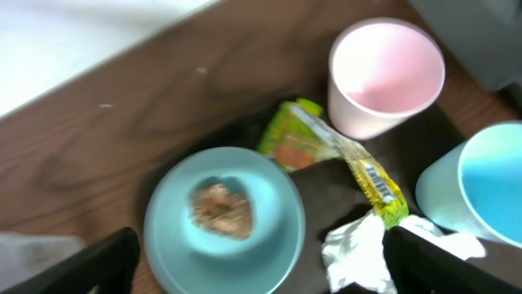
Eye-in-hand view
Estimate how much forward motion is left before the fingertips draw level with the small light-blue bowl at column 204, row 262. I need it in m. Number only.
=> 0.085
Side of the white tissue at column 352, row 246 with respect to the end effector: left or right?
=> right
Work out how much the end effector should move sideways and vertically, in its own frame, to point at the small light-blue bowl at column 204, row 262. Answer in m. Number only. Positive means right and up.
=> [-0.049, -0.112]
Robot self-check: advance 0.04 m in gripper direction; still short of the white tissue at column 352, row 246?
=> Yes.
